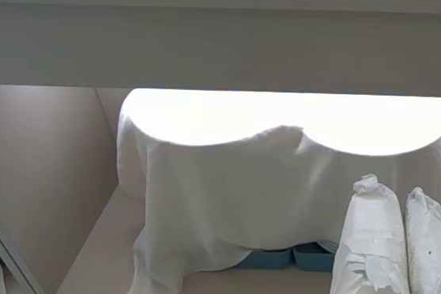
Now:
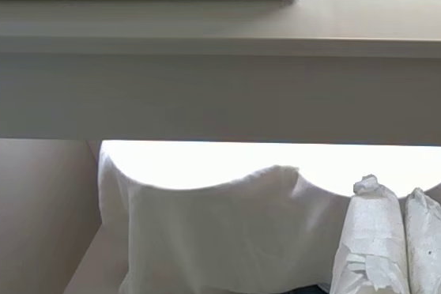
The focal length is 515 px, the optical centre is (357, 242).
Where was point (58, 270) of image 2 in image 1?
[77, 228]
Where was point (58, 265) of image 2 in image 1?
[77, 222]
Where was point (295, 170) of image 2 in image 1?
[300, 129]
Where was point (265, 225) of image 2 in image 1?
[272, 181]
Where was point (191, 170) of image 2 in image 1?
[205, 129]
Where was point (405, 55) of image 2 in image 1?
[399, 10]
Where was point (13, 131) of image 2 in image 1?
[54, 78]
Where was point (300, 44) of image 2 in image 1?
out of view
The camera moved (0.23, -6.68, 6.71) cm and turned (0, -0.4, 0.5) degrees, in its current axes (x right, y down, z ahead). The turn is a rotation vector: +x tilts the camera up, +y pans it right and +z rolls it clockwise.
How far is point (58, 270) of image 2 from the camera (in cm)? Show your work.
Same point in image 1: (77, 228)
Lens distortion: small
Without the rotation = (77, 228) rotated by (0, 0.4, -0.5) degrees = (82, 230)
Disparity in y = 230 - 270 = -40 px
Pixels from centre = 230 - 242 = -12 px
Depth = (focal length × move down - pixels from centre × move ahead) / disparity = (515 × (-6.68) - (-12) × 6.71) / (-40) = (-3440.2 - (-80.52)) / (-40) = -3359.68 / (-40) = 84.0 cm
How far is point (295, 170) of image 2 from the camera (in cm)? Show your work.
Same point in image 1: (300, 129)
Lens distortion: small
Without the rotation = (300, 129) rotated by (0, 0.4, -0.5) degrees = (303, 130)
Disparity in y = 130 - 170 = -40 px
Pixels from centre = 130 - 242 = -112 px
Depth = (focal length × move down - pixels from centre × move ahead) / disparity = (515 × (-6.68) - (-112) × 6.71) / (-40) = (-3440.2 - (-751.52)) / (-40) = -2688.68 / (-40) = 67.2 cm
